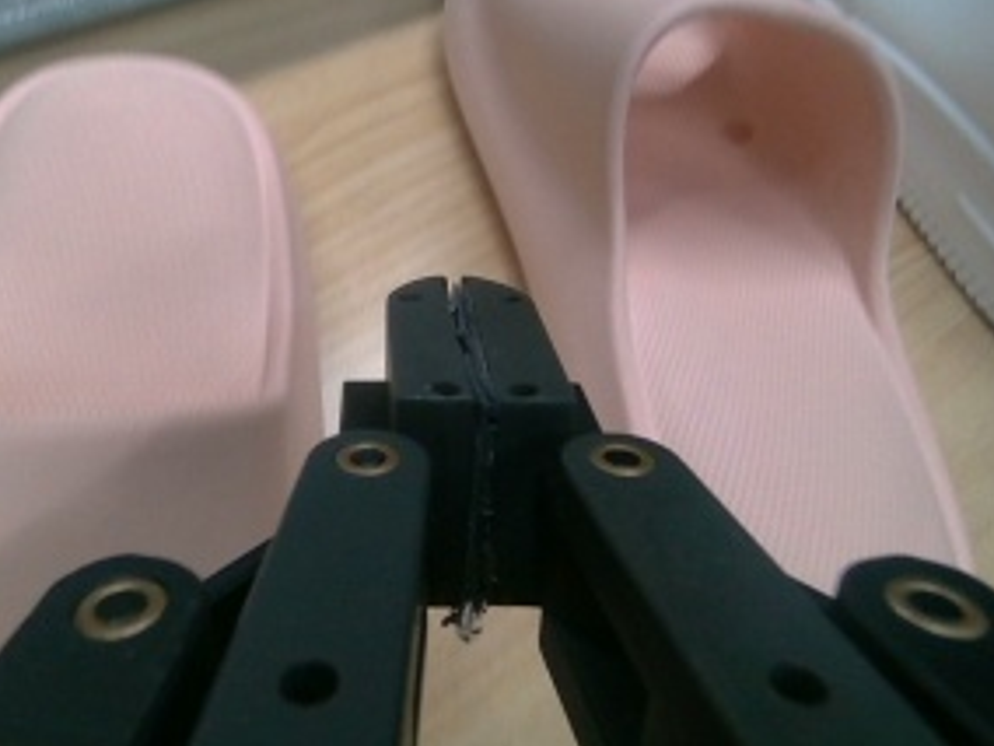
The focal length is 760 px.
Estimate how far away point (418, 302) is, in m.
0.11
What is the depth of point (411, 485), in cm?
7.3
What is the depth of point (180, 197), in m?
0.20
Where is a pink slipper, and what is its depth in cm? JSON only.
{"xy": [677, 103], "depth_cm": 25.0}
